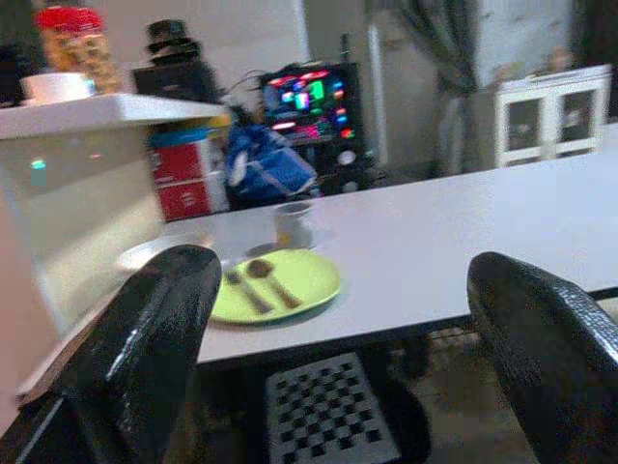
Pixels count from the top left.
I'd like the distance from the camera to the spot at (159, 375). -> Roughly 6.8 cm.
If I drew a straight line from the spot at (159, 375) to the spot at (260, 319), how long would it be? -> It comes to 43.4 cm.
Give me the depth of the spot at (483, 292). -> 9.2 cm, roughly.
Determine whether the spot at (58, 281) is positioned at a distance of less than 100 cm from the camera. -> yes
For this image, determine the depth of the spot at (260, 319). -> Estimated at 49.2 cm.
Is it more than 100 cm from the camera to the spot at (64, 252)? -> no
